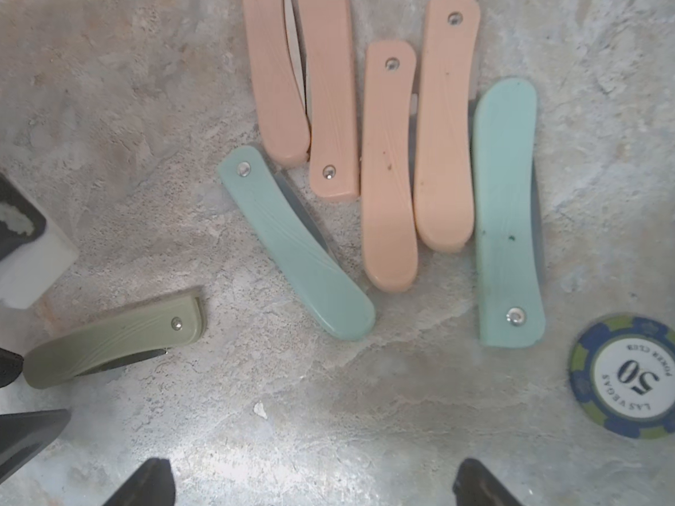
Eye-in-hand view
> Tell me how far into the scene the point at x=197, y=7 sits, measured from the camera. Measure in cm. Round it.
It's 20 cm away.
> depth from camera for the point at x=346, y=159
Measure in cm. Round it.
Around 17 cm.
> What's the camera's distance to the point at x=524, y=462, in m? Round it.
Close to 0.15 m.
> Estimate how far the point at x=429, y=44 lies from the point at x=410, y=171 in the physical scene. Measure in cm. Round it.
Around 5 cm, point to point.
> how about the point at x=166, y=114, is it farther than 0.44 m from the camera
Nope
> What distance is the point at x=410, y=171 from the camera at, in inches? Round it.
Its depth is about 7 in.
